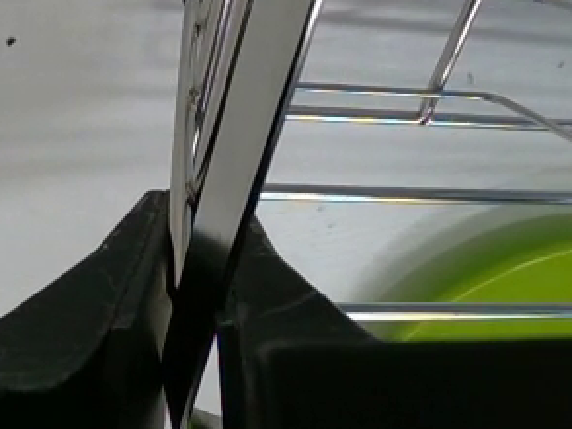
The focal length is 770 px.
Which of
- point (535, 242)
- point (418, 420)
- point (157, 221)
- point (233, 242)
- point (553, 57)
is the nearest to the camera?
point (418, 420)

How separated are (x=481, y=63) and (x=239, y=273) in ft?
0.51

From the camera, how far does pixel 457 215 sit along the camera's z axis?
0.28 meters

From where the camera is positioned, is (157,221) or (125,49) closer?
(157,221)

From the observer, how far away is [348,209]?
0.26m

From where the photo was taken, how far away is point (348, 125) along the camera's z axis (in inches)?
9.24

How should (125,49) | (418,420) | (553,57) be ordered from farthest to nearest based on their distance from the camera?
1. (553,57)
2. (125,49)
3. (418,420)

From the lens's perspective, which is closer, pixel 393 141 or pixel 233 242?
pixel 233 242

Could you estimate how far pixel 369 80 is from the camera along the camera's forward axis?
0.736 ft

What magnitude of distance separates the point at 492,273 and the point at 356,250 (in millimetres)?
59

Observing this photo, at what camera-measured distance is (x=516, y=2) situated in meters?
0.22

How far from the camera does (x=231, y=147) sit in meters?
0.09

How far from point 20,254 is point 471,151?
0.15m

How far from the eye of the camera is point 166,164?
0.23 m

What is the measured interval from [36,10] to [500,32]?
0.432 feet

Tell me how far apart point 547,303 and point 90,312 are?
0.869 feet

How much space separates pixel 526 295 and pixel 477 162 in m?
0.08

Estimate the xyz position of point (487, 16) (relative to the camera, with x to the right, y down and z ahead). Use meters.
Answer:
(0.057, -0.057, 0.218)

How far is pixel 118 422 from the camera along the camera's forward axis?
0.07 meters

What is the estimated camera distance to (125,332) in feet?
0.27

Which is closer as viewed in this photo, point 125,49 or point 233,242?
point 233,242

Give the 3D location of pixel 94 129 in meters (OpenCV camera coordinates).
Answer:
(-0.054, -0.024, 0.210)

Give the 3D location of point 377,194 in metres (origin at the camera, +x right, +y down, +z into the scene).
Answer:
(0.030, -0.007, 0.254)
